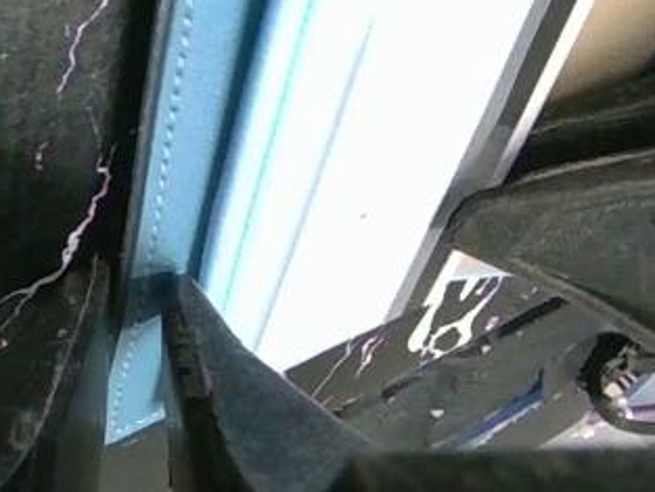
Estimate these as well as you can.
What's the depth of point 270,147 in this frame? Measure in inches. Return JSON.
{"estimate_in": 5.4}
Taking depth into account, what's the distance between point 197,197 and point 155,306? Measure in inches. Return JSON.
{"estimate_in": 1.0}
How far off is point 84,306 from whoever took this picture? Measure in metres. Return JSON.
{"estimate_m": 0.120}
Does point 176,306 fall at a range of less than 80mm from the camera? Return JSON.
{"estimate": false}
